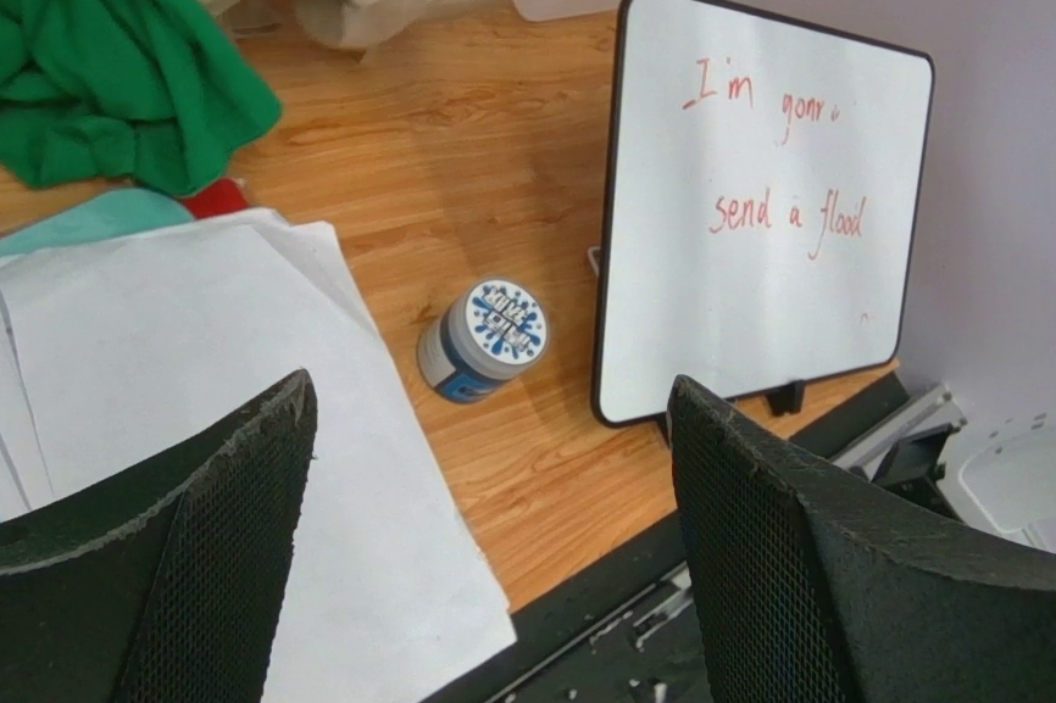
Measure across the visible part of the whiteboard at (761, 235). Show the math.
True size ≈ 29.3 cm
Edges: (749, 392), (779, 15)
Size in the image = √((779 - 749)² + (392 - 15)²) = 378 px
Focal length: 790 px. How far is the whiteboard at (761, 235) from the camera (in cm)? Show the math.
Distance = focal length · true size / size in the image = 790 · 29.3 / 378 = 61.2 cm
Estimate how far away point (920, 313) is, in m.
0.850
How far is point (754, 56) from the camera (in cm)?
57.9
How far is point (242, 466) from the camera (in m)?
0.103
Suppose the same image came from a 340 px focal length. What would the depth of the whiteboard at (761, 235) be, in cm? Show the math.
Distance = focal length · true size / size in the image = 340 · 29.3 / 378 = 26.4 cm
